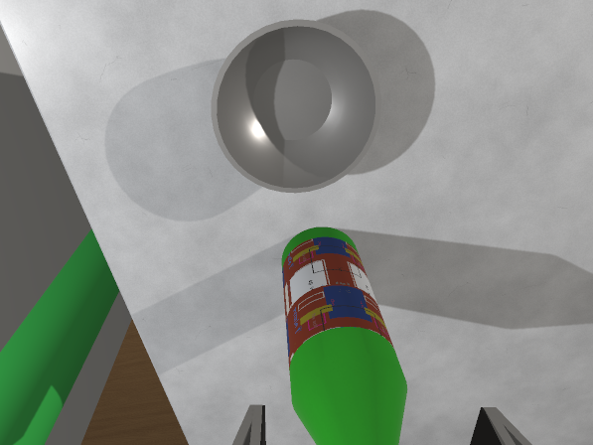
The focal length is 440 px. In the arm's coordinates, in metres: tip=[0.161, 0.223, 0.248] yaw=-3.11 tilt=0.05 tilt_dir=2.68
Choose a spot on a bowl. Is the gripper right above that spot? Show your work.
Bowl: at (296, 105)
Where the gripper would land: (309, 186)
Offset right in the image ≈ -0.010 m
Offset up in the image ≈ 0.053 m
Image right, in the arm's axes = (cos(yaw), sin(yaw)) = (cos(-3.11), sin(-3.11)) = (-1.000, -0.032)
Image up, in the arm's axes = (-sin(yaw), cos(yaw)) = (0.032, -1.000)
Move = offset right × image right + offset up × image up = -0.010 × (-1.000, -0.032) + 0.053 × (0.032, -1.000) = (0.012, -0.053) m
Goal = tip + move = (0.161, 0.223) + (0.012, -0.053) = (0.173, 0.170) m
Distance to move = √(0.012² + (-0.053)²) = 0.054 m
Lined up (within 0.02 m)? 0.054 ≥ 0.02, so no
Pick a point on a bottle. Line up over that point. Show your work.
Bottle: at (341, 357)
Where the gripper would land: (309, 186)
Offset right in the image ≈ 0.003 m
Offset up in the image ≈ -0.032 m
Image right, in the arm's axes = (cos(yaw), sin(yaw)) = (cos(-3.11), sin(-3.11)) = (-1.000, -0.032)
Image up, in the arm's axes = (-sin(yaw), cos(yaw)) = (0.032, -1.000)
Move = offset right × image right + offset up × image up = 0.003 × (-1.000, -0.032) + (-0.032) × (0.032, -1.000) = (-0.004, 0.032) m
Goal = tip + move = (0.161, 0.223) + (-0.004, 0.032) = (0.157, 0.255) m
Distance to move = √((-0.004)² + 0.032²) = 0.032 m
Lined up already (within 0.02 m)? 0.032 ≥ 0.02, so no
